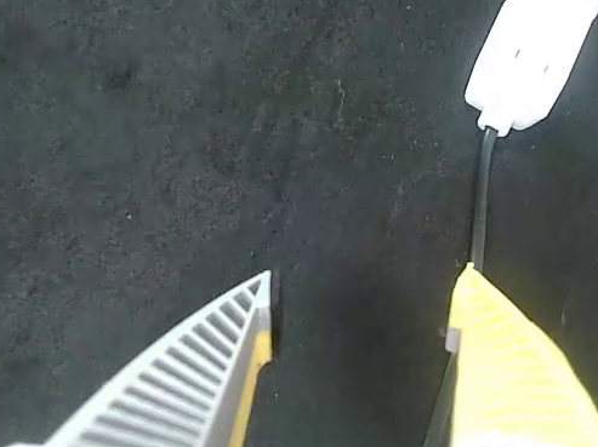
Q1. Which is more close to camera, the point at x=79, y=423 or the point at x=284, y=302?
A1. The point at x=79, y=423

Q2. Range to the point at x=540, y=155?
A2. About 206 millimetres

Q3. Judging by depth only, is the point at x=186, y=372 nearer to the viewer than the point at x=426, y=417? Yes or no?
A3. Yes

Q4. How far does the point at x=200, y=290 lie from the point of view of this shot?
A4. About 179 millimetres

